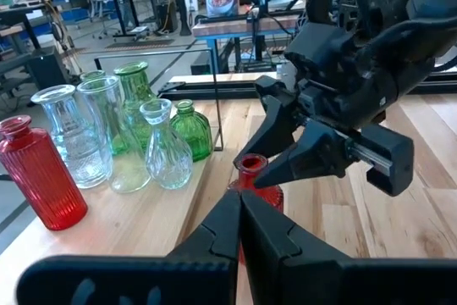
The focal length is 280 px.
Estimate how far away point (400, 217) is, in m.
0.337
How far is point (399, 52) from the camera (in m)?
0.222
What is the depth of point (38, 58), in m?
3.168
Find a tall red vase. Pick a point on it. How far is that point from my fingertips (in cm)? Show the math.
Where the fingertips would meet: pixel (242, 203), depth ≈ 11.0 cm
Tall red vase: pixel (37, 173), depth ≈ 28.6 cm
Ahead = object depth - fingertip depth = 28.6 - 11.0 = 17.6 cm
Right of the fingertips ≈ -19.9 cm
Down from the fingertips ≈ 0.0 cm
Total distance = √(ahead² + right² + down²) = √(17.6² + (-19.9)² + 0.0²) = 26.6 cm
